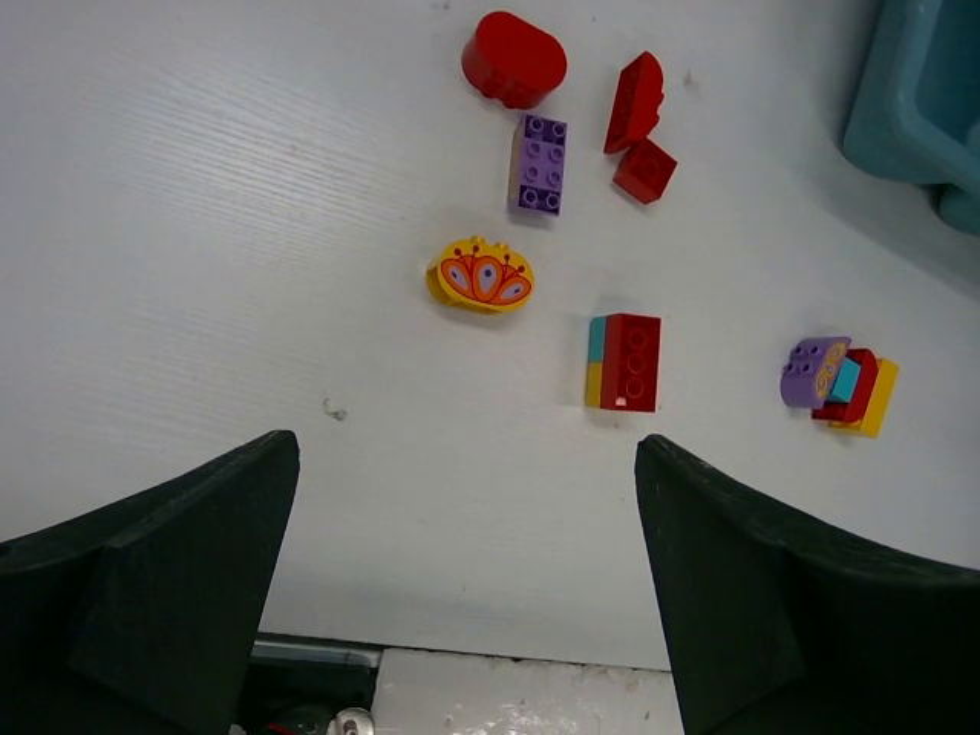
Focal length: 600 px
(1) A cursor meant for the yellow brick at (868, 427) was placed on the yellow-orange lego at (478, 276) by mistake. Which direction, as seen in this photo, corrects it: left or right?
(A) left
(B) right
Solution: B
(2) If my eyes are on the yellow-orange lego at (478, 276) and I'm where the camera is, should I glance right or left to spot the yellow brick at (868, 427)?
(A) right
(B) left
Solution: A
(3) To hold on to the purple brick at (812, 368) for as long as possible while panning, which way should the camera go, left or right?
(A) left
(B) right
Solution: B
